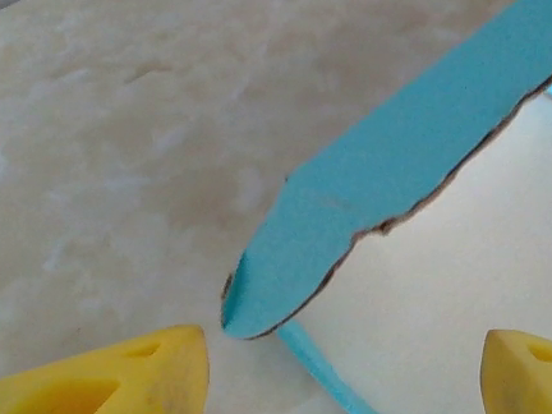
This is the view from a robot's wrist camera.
Measured against the claw, the paper box @ <515, 192> lies right.
The paper box @ <515, 192> is at a depth of 25.7 cm.
